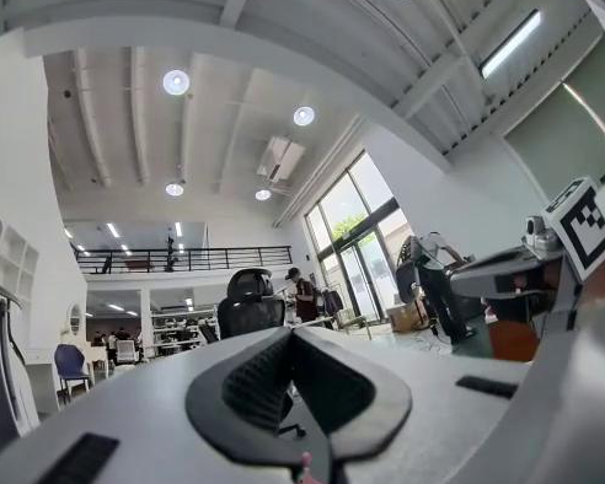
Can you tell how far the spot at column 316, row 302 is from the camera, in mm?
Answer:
2724
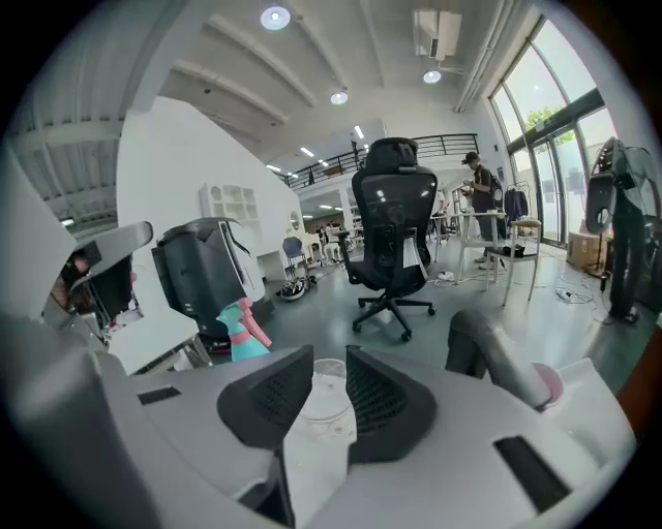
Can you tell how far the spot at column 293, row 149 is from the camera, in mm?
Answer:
5645
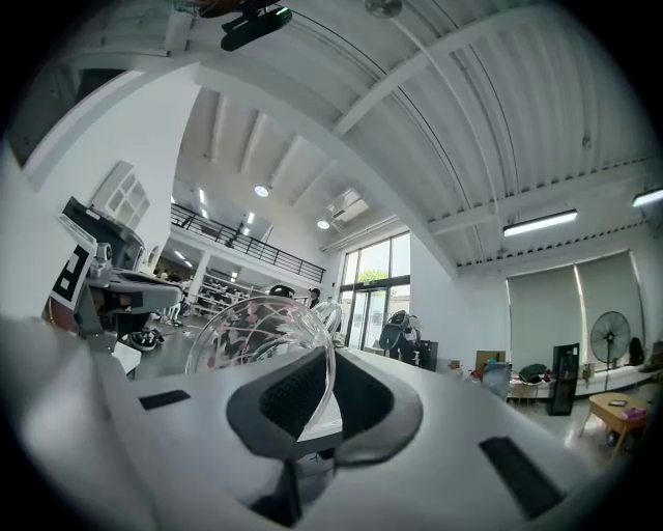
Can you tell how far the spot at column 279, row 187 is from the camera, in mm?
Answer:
6270
